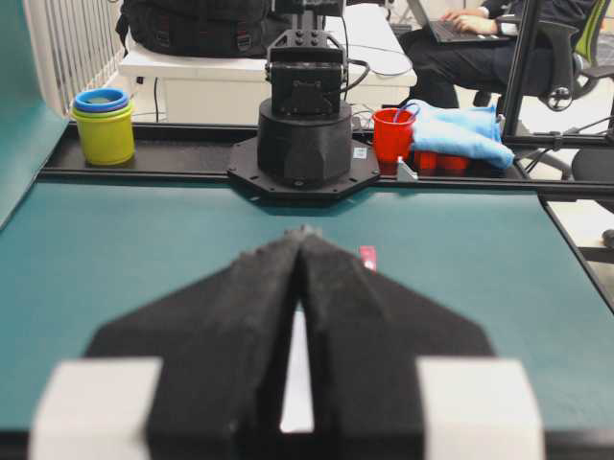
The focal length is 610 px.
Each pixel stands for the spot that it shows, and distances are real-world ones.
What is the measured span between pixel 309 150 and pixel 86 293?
29.8cm

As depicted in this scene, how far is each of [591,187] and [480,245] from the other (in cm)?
26.9

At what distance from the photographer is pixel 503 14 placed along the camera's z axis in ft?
6.81

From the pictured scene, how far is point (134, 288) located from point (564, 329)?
0.41m

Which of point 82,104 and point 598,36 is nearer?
point 82,104

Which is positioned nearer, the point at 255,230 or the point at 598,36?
the point at 255,230

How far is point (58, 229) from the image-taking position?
0.67 metres

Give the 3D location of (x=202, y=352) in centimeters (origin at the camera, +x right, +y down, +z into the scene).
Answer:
(-1.0, 1.4, 6.6)

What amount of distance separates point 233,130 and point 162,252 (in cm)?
30.5

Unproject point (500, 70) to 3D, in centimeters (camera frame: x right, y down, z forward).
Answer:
(64.2, -49.0, 191.3)

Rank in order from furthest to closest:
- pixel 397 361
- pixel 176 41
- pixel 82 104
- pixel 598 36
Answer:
pixel 598 36 > pixel 176 41 > pixel 82 104 > pixel 397 361

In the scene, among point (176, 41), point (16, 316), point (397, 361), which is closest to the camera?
point (397, 361)

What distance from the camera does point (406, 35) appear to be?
2.14m

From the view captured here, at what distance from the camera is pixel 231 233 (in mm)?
672

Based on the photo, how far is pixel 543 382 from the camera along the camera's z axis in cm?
50.6

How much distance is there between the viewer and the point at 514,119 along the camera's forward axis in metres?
0.93

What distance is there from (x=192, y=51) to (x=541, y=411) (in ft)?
3.48

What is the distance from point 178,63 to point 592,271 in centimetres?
93.5

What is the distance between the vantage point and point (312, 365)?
0.08 meters

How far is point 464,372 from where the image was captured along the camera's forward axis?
6.3 centimetres

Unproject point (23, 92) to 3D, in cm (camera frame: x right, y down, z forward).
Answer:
(-32.4, -15.9, 72.4)

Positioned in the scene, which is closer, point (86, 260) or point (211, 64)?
point (86, 260)

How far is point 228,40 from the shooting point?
1.29m
